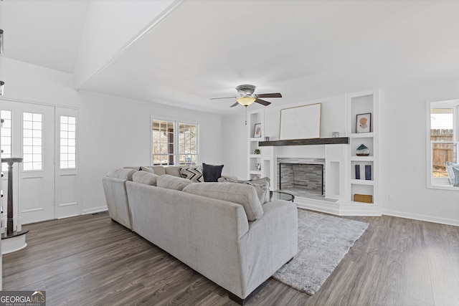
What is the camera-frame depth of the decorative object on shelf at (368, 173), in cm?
477.0
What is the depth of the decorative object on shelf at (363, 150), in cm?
480.1
